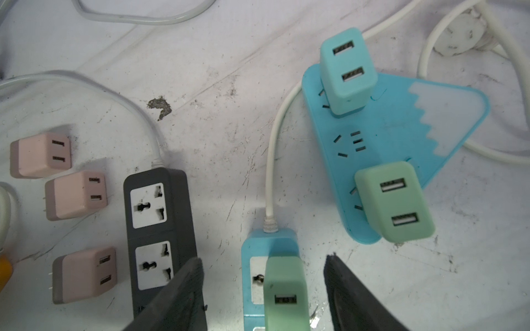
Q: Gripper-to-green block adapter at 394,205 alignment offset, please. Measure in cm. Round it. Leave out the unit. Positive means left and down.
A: (-8, -2)
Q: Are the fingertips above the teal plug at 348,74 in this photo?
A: no
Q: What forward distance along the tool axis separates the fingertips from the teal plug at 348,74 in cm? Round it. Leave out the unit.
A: 7
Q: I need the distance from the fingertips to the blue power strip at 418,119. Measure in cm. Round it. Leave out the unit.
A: 15
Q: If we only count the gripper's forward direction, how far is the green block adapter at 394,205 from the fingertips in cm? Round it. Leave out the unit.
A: 2
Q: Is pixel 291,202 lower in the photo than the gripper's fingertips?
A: no
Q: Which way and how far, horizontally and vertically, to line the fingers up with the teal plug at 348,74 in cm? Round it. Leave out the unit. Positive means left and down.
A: (-6, -8)
